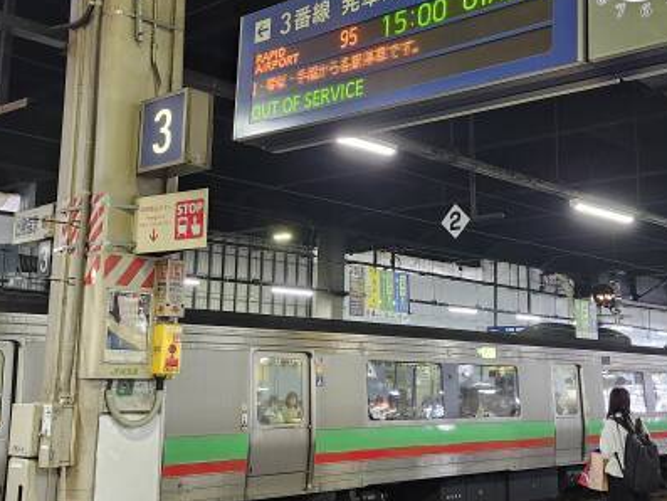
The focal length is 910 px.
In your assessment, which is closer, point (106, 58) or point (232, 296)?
point (106, 58)

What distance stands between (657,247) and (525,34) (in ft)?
73.1

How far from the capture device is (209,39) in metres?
11.2

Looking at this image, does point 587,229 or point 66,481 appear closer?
point 66,481

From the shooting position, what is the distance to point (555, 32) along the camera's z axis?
393 cm

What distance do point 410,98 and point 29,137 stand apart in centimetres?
1129

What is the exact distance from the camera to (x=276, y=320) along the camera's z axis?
9.78 m

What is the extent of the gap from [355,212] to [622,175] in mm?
6550

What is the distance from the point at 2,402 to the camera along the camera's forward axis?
24.8ft

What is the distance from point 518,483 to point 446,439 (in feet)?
6.57

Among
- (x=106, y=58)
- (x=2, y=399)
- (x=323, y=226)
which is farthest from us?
(x=323, y=226)

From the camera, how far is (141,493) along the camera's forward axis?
16.2 ft

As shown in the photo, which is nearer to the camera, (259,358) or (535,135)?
(259,358)

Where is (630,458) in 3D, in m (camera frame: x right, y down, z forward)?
(2.54, 1.77, 7.78)

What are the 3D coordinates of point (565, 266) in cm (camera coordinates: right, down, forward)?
(737, 50, 2877)

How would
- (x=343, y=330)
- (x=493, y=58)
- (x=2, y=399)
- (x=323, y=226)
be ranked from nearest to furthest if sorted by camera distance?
1. (x=493, y=58)
2. (x=2, y=399)
3. (x=343, y=330)
4. (x=323, y=226)

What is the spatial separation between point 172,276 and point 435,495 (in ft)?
25.1

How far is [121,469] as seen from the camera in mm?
4872

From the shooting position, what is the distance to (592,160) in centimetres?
1614

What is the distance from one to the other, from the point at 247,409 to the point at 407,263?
17462 mm

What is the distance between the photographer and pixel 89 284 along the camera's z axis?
5.00 metres

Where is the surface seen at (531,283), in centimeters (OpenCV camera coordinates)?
(663, 108, 3031)

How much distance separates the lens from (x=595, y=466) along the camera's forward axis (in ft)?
26.0
